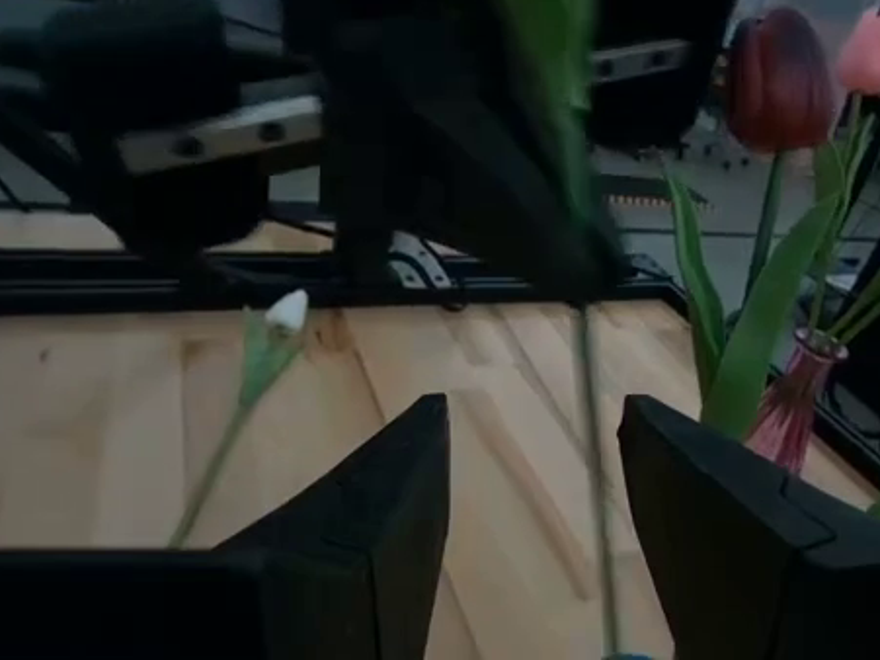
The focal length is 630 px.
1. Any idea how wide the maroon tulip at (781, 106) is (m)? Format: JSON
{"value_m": 0.030}
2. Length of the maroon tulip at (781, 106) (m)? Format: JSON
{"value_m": 0.043}
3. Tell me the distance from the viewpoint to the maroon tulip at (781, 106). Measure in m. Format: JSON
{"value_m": 0.191}
